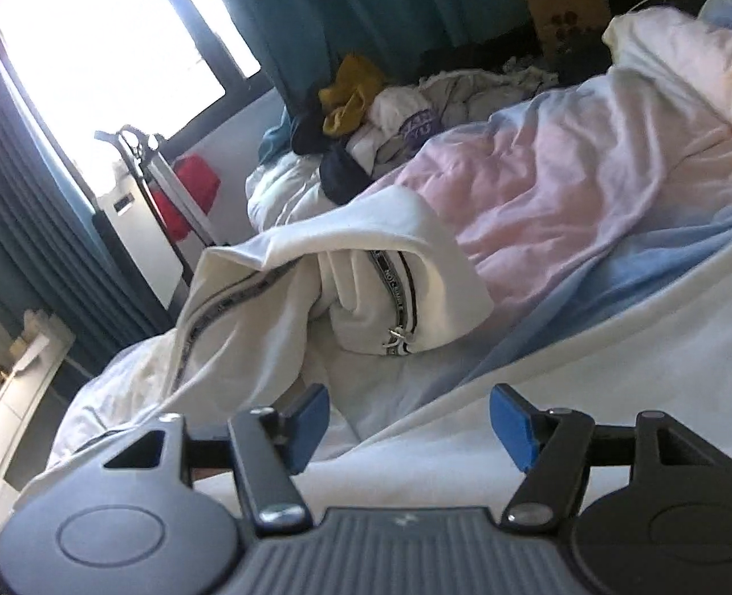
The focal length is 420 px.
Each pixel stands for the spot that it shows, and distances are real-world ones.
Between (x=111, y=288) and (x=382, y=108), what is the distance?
1341 mm

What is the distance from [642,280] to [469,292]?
0.134 m

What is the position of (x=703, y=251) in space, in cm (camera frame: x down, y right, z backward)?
(-3.6, 25.7, -24.8)

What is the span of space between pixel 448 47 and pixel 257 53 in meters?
0.649

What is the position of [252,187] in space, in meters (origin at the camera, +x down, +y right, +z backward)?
(-0.340, -0.361, -1.268)

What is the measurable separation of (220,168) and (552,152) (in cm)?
140.1

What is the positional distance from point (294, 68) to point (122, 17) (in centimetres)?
96.2

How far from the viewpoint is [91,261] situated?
59.45 inches

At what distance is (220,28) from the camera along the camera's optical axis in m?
1.397

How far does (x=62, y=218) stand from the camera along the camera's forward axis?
1.421m

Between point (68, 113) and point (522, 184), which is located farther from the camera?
point (68, 113)

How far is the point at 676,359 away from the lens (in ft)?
0.685

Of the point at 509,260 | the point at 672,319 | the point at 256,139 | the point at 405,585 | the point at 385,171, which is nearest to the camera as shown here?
the point at 405,585

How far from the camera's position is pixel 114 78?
1.443m

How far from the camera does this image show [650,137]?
13.33 inches

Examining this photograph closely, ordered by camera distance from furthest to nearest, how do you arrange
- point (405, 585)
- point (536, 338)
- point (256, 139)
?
point (256, 139) → point (536, 338) → point (405, 585)

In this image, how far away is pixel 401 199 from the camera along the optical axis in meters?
0.322

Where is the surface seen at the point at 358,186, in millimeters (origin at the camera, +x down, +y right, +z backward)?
(-266, -20, -994)

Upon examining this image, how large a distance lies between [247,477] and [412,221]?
24.8 cm

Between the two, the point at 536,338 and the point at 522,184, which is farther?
the point at 522,184

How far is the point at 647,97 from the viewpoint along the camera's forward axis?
0.383 meters

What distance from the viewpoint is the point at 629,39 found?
0.477m

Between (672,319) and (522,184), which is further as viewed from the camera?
(522,184)
